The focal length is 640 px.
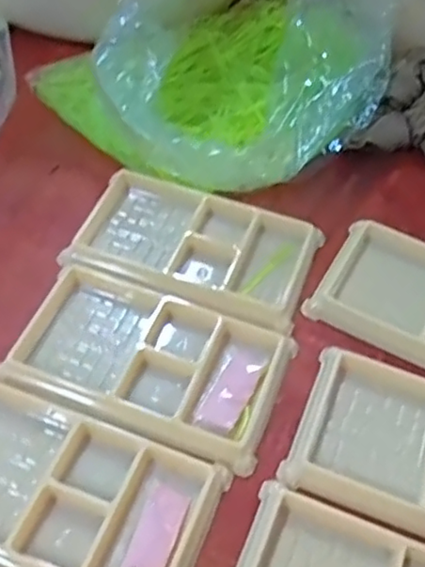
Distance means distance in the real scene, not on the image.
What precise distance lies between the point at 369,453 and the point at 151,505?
109 mm

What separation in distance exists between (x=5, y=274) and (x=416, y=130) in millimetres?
280

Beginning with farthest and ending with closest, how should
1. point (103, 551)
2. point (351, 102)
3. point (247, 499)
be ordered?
point (351, 102) → point (247, 499) → point (103, 551)

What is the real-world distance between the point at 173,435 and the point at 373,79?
25.7cm

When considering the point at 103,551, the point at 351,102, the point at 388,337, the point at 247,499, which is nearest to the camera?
the point at 103,551

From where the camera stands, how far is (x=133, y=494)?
288 mm

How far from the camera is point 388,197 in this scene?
0.419m

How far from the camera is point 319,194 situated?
0.420m

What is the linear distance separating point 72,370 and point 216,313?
0.082m

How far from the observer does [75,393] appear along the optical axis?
318 mm

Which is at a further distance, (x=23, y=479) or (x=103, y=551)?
(x=23, y=479)

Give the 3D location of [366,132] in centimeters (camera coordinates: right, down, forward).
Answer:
(10.0, -9.9, 42.3)

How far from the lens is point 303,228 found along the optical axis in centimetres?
38.7

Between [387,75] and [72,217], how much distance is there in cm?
22.1

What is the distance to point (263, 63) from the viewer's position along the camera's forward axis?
18.68 inches

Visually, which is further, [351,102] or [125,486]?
[351,102]

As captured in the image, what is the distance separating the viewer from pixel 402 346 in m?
0.345

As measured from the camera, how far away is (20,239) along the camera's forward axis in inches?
15.29

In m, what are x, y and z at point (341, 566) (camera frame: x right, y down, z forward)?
(0.056, 0.124, 0.277)

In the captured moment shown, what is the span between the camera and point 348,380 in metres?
0.335

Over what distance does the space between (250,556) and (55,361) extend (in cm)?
14.0

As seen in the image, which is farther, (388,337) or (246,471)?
(388,337)

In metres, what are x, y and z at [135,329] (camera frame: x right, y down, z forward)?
(-0.041, 0.025, 0.349)
